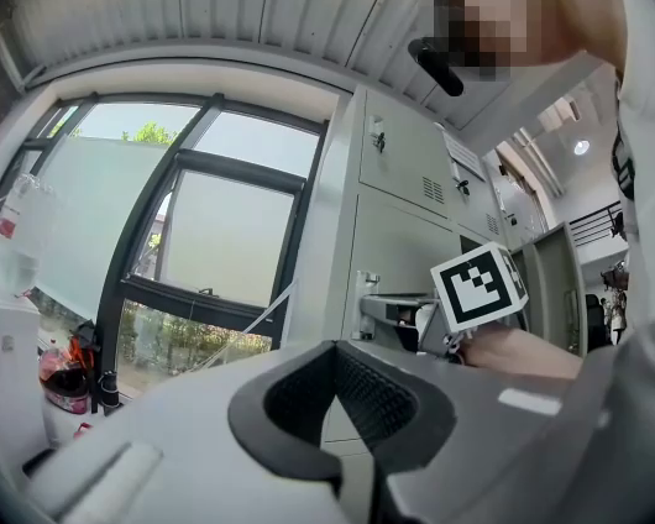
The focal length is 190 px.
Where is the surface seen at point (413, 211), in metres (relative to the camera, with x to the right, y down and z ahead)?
(0.185, -0.108, 0.369)

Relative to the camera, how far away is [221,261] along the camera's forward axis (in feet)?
3.406

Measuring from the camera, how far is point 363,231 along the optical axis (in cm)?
31.9

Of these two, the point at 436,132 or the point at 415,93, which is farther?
the point at 415,93

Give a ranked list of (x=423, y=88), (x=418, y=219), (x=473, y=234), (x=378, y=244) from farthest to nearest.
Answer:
1. (x=423, y=88)
2. (x=473, y=234)
3. (x=418, y=219)
4. (x=378, y=244)

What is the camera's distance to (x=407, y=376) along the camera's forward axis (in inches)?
2.69

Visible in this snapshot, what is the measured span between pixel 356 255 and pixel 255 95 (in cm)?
166.1

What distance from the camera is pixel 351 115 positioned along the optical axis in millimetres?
427

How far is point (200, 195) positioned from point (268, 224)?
495mm

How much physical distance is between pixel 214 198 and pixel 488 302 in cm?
135.4

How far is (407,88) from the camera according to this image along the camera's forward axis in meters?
1.138

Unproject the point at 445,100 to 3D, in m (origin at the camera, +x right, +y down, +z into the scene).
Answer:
(1.037, -1.436, 1.136)

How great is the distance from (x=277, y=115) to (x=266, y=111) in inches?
3.95

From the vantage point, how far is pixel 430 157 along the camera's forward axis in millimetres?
452

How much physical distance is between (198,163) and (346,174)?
1145mm

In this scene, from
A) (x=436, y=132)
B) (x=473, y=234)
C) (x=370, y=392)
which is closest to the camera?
(x=370, y=392)

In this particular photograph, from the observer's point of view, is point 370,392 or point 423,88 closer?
point 370,392

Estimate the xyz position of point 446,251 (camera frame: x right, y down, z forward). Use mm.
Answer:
(268, -22, 373)

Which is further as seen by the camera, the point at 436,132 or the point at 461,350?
the point at 436,132

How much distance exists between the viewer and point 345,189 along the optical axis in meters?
0.330

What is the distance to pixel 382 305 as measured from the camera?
0.227 meters

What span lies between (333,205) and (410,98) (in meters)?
1.740

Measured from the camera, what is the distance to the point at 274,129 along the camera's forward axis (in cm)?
127.7
